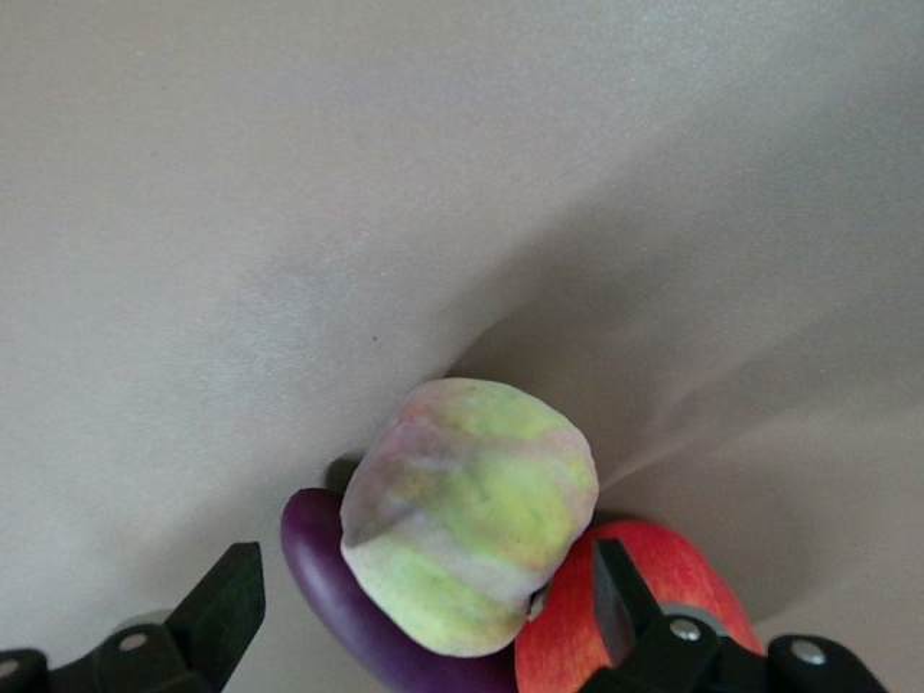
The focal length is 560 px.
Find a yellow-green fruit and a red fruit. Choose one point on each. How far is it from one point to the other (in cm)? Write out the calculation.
Yellow-green fruit: pixel (469, 498), depth ≈ 14.6 cm
Red fruit: pixel (559, 646), depth ≈ 15.8 cm
Gap across the image ≈ 5.2 cm
Depth gap = 15.8 - 14.6 = 1.2 cm
Distance = √(gap across the image² + depth gap²) = √(5.2² + 1.2²) = 5.3 cm
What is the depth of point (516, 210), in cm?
16.8
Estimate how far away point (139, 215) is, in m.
0.19
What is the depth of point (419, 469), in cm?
15.2
